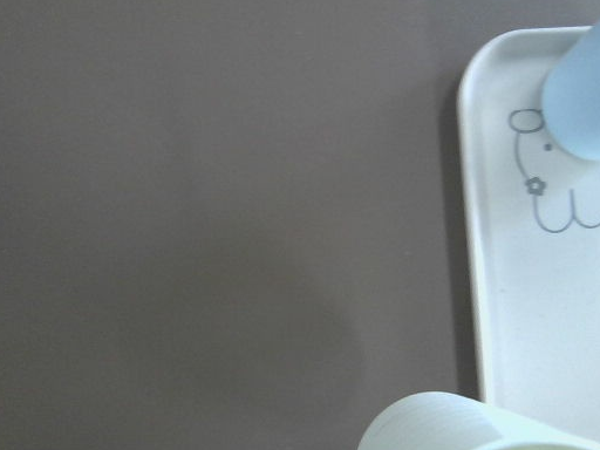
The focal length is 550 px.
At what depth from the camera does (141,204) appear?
258mm

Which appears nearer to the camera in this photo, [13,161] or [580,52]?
[580,52]

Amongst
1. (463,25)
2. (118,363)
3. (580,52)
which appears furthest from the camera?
(463,25)

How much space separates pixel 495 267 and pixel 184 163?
158 mm

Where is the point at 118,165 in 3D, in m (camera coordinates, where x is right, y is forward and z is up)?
(-0.084, 0.259, 0.027)

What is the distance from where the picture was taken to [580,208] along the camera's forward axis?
0.878 ft

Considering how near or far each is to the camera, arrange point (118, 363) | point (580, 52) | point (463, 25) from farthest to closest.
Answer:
point (463, 25) → point (118, 363) → point (580, 52)

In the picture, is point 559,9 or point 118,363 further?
point 559,9

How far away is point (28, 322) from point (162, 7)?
0.522 ft

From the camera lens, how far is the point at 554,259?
0.265 meters

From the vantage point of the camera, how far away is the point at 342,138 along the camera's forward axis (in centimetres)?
26.6

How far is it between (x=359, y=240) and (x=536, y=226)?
8.9 cm

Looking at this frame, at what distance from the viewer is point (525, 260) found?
264mm

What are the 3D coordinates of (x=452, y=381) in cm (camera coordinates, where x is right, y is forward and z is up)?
(7.4, 26.0, -7.6)

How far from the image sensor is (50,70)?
260 millimetres

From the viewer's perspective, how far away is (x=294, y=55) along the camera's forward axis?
267 mm

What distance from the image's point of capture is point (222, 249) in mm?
259

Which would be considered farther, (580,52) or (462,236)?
(462,236)

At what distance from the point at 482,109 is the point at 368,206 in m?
0.074

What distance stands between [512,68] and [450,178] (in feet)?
0.206

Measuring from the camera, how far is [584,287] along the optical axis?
0.870 ft

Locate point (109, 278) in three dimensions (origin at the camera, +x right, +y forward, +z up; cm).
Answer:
(-8.8, 25.5, -2.5)
